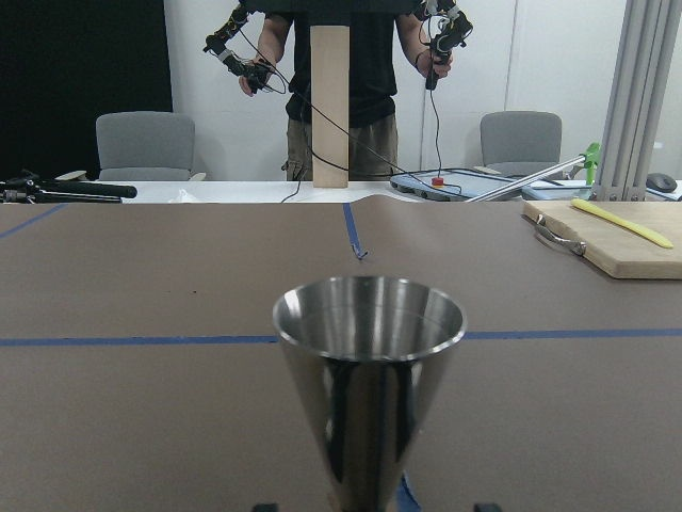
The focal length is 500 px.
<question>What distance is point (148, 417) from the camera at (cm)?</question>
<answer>Approx. 26.8 centimetres.</answer>
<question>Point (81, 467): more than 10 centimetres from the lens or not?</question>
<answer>Yes.</answer>
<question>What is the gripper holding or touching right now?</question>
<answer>It doesn't appear to be holding or touching anything, as its two tips at the bottom edge are spread apart.</answer>
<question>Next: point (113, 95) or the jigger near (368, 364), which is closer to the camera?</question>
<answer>The jigger near (368, 364).</answer>
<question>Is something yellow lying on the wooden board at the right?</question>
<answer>Yes, a long, thin yellow object is lying on it.</answer>
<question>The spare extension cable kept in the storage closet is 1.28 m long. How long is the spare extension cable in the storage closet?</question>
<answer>1.28 m</answer>
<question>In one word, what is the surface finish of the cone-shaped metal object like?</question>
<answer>Shiny</answer>
